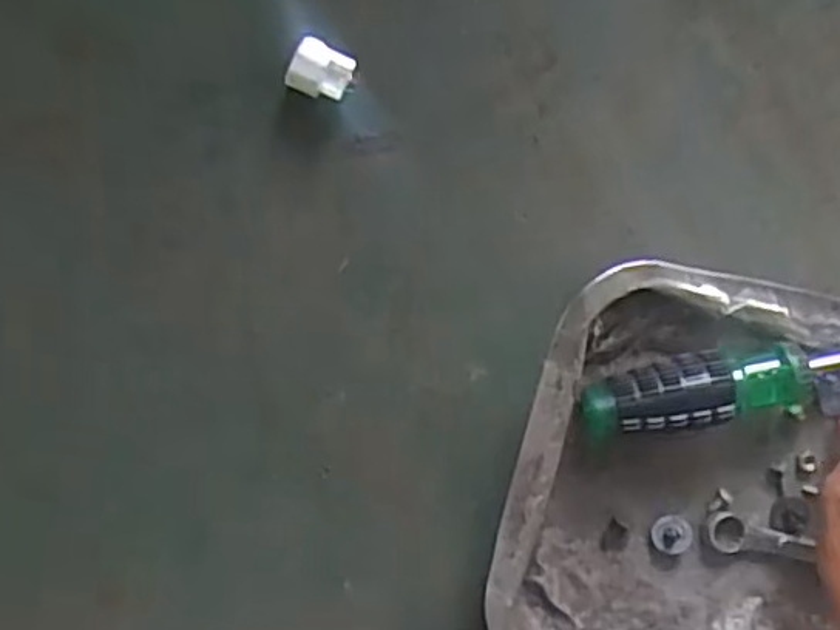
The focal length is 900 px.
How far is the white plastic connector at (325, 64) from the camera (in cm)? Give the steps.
Endpoints: (292, 55), (350, 84)
Actual size ≈ 3.0 cm
Apparent size = sqrt((350 - 292)^2 + (84 - 55)^2) = 65 px
Distance from the camera = focal length * actual size / apparent size = 900 * 3.0 / 65 = 41.5 cm
